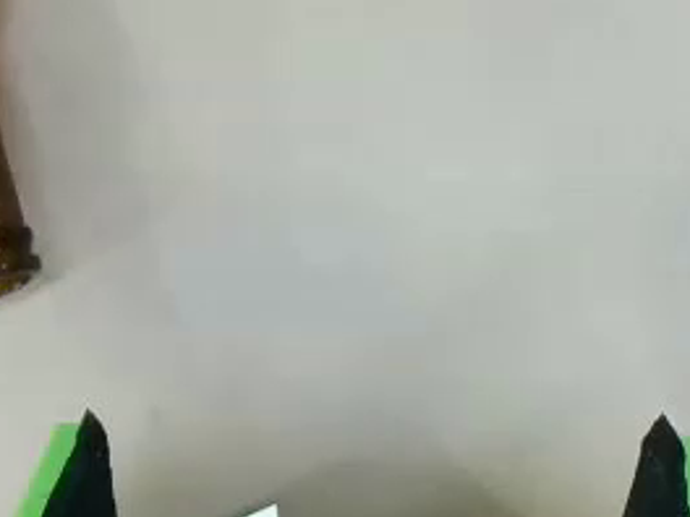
Q1. Tell me the distance between the surface at (179, 257) and the surface at (565, 458).
A1. about 114 millimeters

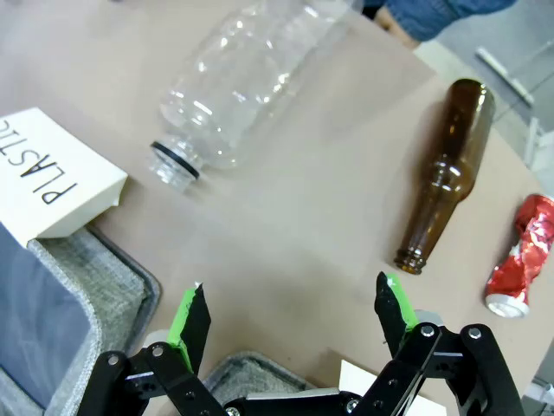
Q2. Tell me the distance between the surface at (302, 231) and the crushed shiny red can at (521, 256).
A2. about 206 millimeters

